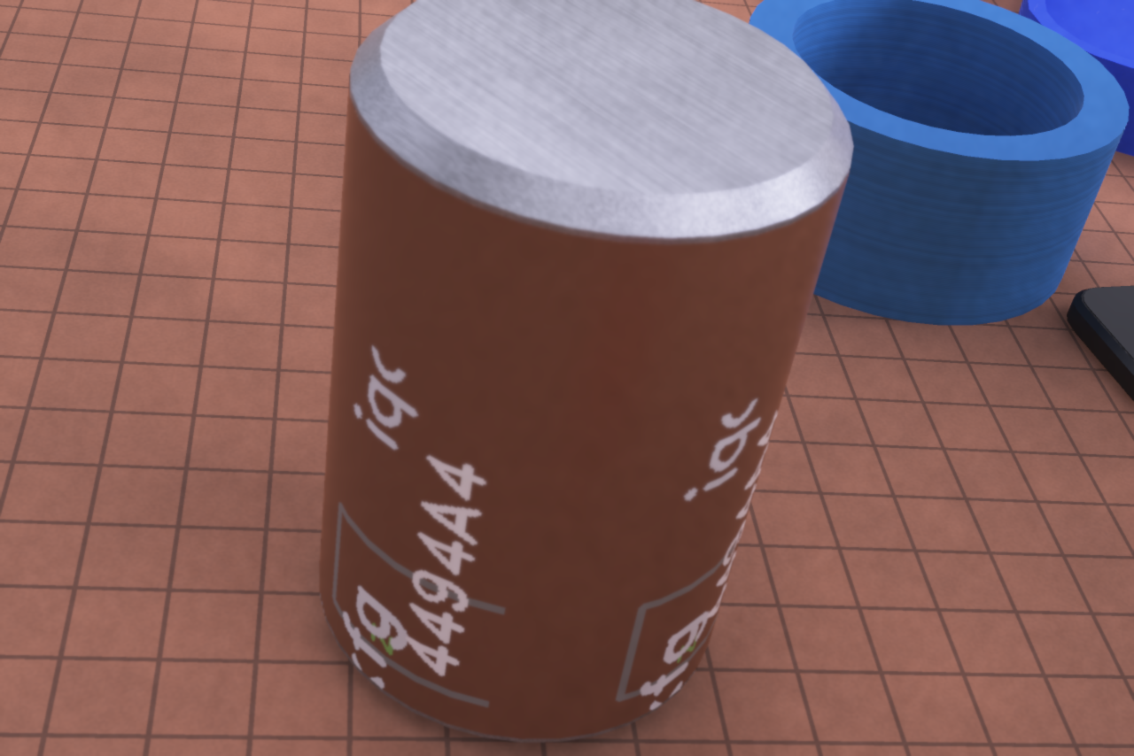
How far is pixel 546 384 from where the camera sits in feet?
0.680

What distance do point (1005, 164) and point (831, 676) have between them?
0.137 m

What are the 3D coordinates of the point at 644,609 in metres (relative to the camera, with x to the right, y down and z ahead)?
(0.012, 0.037, 0.241)

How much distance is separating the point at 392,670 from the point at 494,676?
0.77 inches

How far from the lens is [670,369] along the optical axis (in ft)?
0.682

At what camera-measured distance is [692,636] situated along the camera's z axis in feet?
0.846

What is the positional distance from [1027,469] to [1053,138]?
0.083 m

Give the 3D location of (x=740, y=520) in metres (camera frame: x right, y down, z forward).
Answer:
(0.029, 0.023, 0.249)

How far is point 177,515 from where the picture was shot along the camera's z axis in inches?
11.42

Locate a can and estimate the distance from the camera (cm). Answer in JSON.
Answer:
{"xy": [561, 346], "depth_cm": 20.3}

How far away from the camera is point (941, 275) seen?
37.1cm

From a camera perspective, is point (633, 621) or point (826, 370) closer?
point (633, 621)

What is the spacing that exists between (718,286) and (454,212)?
0.119ft

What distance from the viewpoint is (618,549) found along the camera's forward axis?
9.00 inches

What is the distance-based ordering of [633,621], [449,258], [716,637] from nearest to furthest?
[449,258], [633,621], [716,637]

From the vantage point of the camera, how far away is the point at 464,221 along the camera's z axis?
197 millimetres

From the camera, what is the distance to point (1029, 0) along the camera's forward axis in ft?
1.598

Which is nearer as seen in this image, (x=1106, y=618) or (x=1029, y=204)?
(x=1106, y=618)
